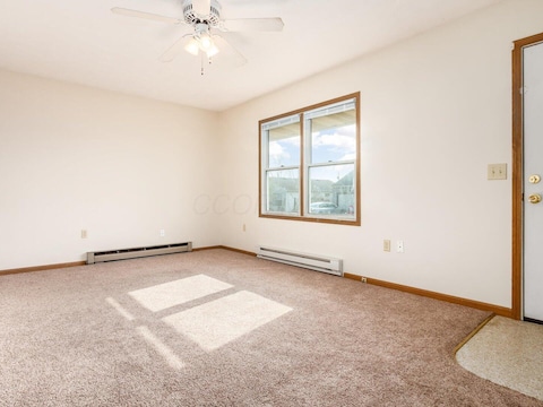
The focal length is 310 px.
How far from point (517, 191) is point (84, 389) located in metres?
3.13

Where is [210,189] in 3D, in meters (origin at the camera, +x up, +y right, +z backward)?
(0.26, -1.12, -5.65)

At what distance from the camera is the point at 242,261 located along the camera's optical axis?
449 cm

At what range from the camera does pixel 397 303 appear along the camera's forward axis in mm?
2772

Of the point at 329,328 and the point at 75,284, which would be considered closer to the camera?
the point at 329,328

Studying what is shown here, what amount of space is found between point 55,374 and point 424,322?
7.88ft

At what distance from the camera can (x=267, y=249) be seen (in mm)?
4594

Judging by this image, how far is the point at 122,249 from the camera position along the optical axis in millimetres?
4557

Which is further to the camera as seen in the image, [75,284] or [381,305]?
[75,284]

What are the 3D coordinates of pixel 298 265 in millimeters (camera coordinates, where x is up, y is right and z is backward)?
(-825, 348, -4140)

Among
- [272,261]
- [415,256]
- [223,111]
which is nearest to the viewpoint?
[415,256]

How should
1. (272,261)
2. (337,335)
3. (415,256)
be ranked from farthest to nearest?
(272,261) > (415,256) > (337,335)

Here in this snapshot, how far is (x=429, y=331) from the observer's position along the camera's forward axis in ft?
7.18

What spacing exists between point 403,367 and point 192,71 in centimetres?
372

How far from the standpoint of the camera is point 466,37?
271cm

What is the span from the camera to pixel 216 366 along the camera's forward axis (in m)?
1.69

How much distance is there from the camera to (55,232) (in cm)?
405

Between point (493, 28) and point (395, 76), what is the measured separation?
0.85 metres

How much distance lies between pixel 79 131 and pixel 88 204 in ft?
3.33

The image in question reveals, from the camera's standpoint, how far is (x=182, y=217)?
5.27 metres

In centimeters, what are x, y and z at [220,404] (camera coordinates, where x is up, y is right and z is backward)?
(-91, -24, -139)

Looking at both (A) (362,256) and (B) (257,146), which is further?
(B) (257,146)

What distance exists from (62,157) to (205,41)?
112 inches
